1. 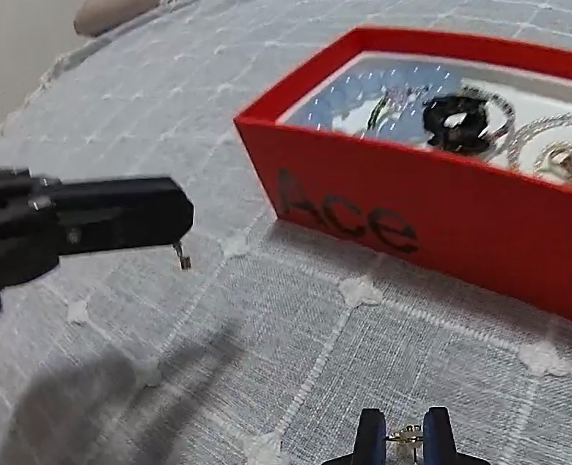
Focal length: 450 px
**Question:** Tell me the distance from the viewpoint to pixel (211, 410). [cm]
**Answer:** About 15.9 cm.

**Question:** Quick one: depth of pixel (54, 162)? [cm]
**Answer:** About 42.6 cm.

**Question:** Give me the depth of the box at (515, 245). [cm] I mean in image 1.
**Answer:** About 12.6 cm.

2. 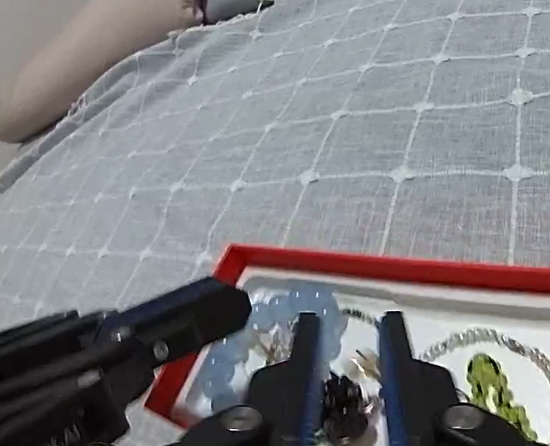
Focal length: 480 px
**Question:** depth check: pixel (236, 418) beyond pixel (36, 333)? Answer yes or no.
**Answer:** No.

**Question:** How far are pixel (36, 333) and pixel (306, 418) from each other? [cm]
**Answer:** About 13.9 cm.

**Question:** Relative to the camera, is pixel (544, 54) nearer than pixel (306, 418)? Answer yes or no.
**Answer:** No.

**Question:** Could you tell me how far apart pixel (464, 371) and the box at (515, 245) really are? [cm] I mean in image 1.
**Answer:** About 4.4 cm.

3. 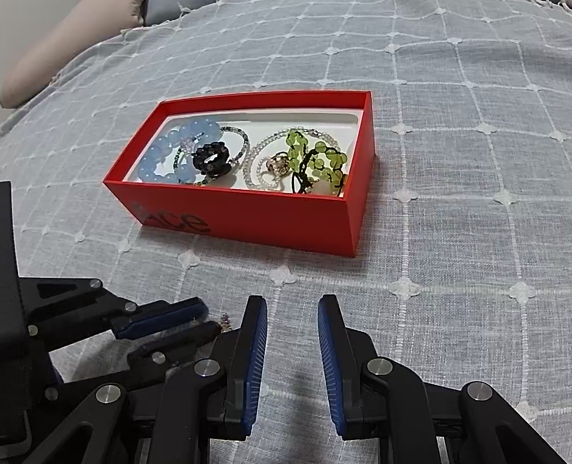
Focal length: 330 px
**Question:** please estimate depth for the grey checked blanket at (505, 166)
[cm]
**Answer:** About 19.9 cm.

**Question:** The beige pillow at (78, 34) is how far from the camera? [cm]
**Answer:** About 63.1 cm.

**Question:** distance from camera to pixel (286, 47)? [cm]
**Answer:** About 37.8 cm.

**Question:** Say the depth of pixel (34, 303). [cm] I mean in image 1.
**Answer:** About 25.7 cm.

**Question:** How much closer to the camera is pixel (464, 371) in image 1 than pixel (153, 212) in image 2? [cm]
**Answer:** 29.7 cm.

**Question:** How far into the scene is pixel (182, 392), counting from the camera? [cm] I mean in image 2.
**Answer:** About 21.0 cm.

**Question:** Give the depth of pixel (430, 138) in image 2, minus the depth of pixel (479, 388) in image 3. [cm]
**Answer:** 23.3 cm.

